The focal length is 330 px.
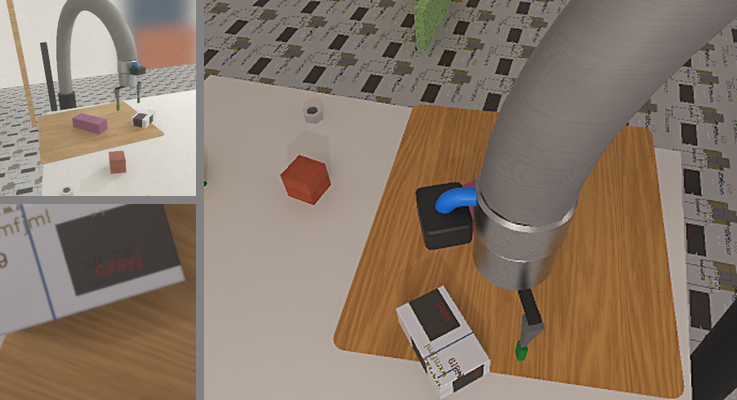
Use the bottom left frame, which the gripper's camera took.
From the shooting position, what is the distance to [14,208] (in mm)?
145

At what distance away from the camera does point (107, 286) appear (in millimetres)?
147

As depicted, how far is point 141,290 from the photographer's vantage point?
147mm

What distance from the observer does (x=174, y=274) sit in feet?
0.478
